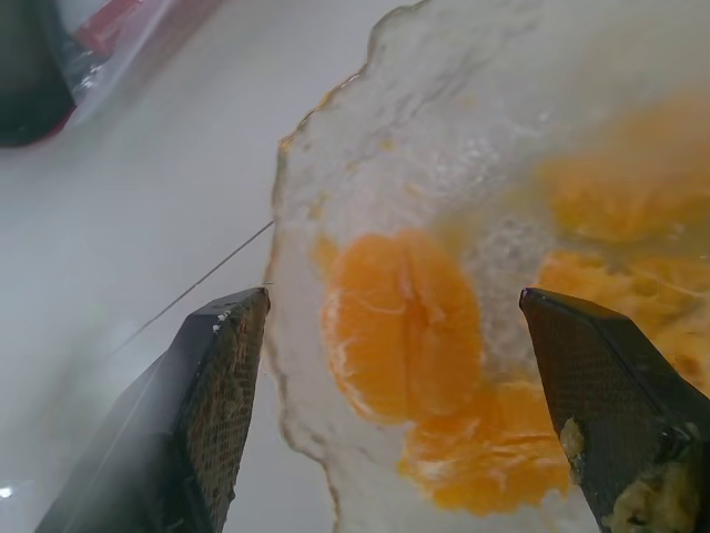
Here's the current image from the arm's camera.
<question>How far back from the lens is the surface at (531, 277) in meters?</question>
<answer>About 0.145 m from the camera.</answer>
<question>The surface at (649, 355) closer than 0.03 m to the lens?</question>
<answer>no</answer>
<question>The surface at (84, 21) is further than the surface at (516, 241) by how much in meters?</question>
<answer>Just about 0.113 m.</answer>
